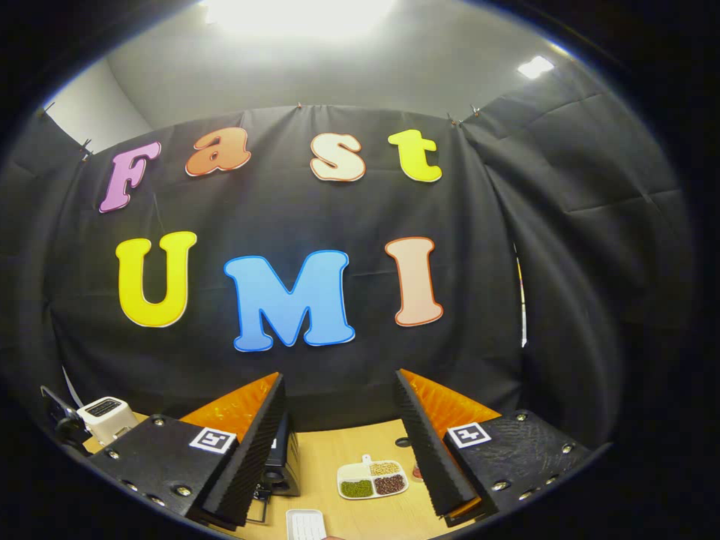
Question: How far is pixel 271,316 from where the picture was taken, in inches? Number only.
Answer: 22.5

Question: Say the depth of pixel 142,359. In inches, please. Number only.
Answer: 17.1

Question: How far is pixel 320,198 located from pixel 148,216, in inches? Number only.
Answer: 21.0

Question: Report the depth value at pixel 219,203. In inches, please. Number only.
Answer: 21.8

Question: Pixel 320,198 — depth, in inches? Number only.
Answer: 25.1

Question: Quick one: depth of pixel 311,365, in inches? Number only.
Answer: 23.1

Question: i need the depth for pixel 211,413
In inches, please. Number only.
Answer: 3.0

